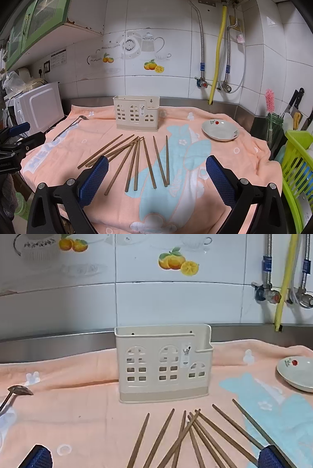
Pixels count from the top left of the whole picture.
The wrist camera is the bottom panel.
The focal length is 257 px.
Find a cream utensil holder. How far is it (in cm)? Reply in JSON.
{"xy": [163, 364], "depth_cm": 48.6}
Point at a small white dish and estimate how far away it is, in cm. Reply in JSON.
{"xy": [307, 373], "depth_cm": 61.8}
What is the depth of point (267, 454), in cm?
9.9
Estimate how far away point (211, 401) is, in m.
0.522
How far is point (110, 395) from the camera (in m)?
0.535
